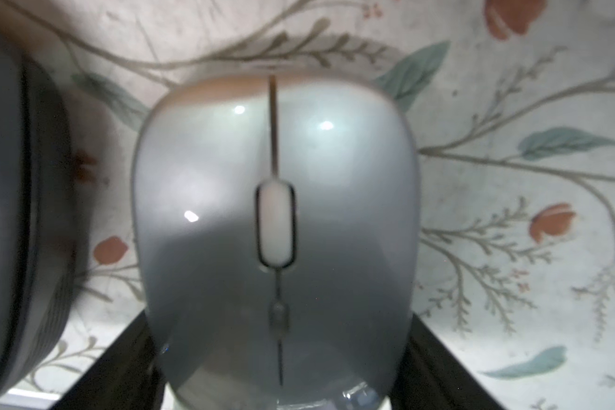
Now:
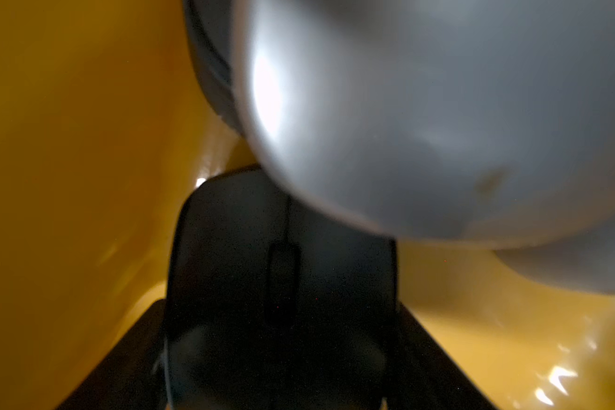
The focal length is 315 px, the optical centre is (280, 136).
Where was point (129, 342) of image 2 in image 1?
on the gripper
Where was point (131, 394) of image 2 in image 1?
on the gripper
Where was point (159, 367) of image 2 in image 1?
on the gripper
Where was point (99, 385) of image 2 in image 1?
on the gripper
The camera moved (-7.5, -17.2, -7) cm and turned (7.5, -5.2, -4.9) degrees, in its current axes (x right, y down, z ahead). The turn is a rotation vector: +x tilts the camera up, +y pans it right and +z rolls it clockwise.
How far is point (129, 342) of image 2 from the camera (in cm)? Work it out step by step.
Match in image 1: it moves with the camera, so can't triangulate
Depth by eye ≈ 7.4 cm
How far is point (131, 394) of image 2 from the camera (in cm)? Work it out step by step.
Match in image 1: it moves with the camera, so can't triangulate
Depth by eye ≈ 6.8 cm
